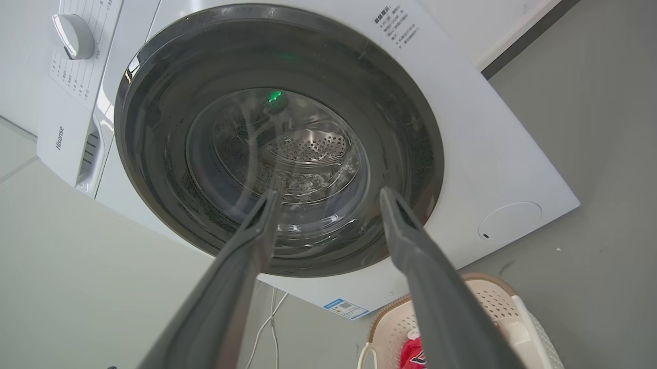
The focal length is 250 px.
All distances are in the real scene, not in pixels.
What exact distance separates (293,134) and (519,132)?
347 millimetres

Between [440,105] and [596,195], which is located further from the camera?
[596,195]

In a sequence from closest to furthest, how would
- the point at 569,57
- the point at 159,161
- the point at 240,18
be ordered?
the point at 240,18 → the point at 159,161 → the point at 569,57

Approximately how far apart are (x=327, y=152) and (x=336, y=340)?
693 millimetres

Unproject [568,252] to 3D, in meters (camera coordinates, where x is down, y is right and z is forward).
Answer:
(0.136, 0.456, 0.454)

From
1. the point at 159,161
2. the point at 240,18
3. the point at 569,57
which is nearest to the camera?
the point at 240,18

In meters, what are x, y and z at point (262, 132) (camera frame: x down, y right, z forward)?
(-0.080, -0.106, 0.427)

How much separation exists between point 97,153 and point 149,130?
0.551 ft

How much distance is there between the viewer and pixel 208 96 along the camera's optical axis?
337 millimetres

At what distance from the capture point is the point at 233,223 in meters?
0.51

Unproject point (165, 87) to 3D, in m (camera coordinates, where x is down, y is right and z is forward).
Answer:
(-0.119, -0.206, 0.324)

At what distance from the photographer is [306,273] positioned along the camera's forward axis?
0.56m

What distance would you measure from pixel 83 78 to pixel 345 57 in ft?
1.31

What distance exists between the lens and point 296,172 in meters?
0.49

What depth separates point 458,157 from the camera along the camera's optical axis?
1.295 ft

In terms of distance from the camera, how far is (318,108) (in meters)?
0.38

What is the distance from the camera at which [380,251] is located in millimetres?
490

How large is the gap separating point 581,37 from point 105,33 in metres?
1.09

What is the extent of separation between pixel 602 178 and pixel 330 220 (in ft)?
1.76

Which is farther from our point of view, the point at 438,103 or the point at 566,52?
the point at 566,52

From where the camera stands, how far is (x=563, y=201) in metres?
0.45

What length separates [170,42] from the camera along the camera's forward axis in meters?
0.28
